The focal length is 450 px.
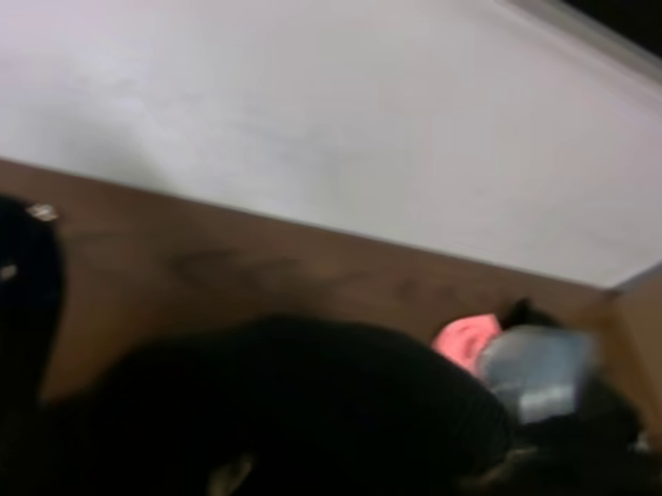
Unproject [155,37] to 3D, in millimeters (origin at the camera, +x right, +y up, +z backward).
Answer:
(-161, 192, -404)

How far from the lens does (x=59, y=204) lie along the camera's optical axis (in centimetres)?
49.9

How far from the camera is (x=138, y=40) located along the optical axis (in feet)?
1.323

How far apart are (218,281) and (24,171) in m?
0.253

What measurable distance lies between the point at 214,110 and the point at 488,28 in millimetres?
289

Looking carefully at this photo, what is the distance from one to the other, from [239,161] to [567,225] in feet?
1.783

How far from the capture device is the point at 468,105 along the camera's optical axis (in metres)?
0.512

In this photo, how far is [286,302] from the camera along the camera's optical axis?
1.877ft

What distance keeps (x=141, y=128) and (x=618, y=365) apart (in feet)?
2.917

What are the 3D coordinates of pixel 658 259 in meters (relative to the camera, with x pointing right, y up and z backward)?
(0.640, -0.023, -0.883)

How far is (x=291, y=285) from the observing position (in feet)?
1.932

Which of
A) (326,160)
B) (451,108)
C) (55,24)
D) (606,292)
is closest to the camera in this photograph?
(55,24)

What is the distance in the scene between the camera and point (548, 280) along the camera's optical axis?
34.58 inches

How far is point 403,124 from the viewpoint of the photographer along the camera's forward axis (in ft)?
1.720

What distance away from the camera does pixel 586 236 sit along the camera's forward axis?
0.779 m

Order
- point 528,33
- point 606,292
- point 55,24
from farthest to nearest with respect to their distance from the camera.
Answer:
point 606,292
point 528,33
point 55,24

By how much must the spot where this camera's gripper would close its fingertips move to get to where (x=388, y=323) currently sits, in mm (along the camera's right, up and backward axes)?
(83, -72, -538)

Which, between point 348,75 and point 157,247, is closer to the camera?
point 348,75

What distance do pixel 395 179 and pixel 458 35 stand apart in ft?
0.677

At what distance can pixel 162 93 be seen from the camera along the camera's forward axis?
0.452 metres

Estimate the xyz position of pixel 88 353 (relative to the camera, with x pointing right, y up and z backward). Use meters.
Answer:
(-0.238, -0.104, -0.431)

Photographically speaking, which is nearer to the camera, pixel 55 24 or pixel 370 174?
pixel 55 24

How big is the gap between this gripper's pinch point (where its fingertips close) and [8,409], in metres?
0.402

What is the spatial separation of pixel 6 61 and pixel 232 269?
1.015 ft

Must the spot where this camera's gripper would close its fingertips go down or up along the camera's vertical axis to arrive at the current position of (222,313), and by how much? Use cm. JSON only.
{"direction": "down", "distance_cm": 4.3}

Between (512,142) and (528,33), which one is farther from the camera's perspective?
(512,142)

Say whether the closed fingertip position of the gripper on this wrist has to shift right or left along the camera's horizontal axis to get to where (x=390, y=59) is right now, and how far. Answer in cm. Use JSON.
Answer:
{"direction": "right", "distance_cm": 6.3}
